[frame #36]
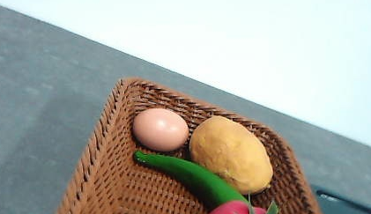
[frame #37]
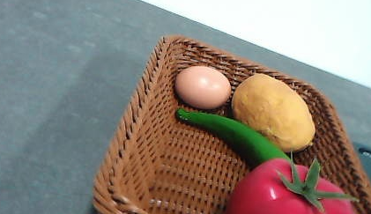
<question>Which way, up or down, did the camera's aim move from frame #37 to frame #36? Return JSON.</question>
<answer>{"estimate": "up"}</answer>
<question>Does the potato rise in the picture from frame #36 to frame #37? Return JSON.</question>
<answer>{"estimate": "yes"}</answer>
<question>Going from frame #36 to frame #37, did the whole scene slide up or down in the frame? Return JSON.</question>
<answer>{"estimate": "up"}</answer>
